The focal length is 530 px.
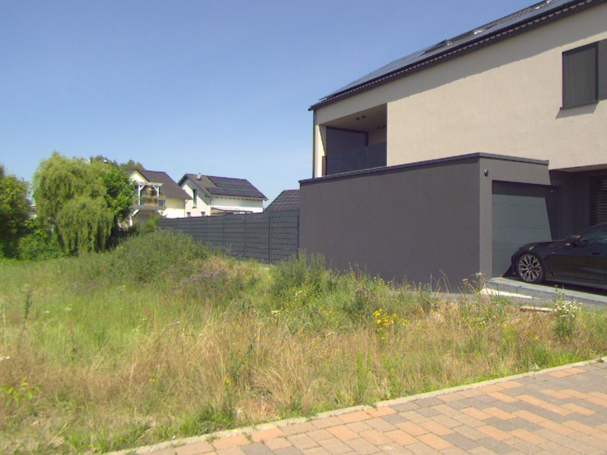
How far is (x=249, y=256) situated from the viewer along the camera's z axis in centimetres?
2209

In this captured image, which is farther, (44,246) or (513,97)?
(44,246)

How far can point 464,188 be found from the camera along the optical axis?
12.2m

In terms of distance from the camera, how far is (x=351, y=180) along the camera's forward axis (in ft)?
52.7

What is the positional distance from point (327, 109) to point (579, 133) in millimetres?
11446

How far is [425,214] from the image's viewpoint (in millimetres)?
13231

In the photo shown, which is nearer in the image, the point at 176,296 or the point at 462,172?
the point at 462,172

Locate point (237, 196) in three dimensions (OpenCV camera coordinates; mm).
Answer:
(-8816, -4014, 71348)

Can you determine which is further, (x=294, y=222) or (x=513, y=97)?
(x=294, y=222)

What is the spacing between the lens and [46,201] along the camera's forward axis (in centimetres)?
3551

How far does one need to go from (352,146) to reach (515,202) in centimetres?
1167

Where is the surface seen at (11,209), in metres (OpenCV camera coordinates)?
(-18.80, -1.11, 34.92)

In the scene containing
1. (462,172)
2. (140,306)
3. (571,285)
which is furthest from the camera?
(140,306)

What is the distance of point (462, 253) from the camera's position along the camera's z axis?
12215mm

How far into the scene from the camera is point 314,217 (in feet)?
58.8

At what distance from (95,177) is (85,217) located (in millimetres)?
3627

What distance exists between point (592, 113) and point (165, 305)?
42.5ft

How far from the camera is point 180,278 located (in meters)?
18.8

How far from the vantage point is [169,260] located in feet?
78.8

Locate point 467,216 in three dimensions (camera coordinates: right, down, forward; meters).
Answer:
(3.78, -0.25, 12.08)

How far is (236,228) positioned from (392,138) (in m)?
8.93

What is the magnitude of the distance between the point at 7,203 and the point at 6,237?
207cm

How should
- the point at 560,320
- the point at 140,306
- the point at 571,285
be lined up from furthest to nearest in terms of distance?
the point at 140,306 → the point at 571,285 → the point at 560,320
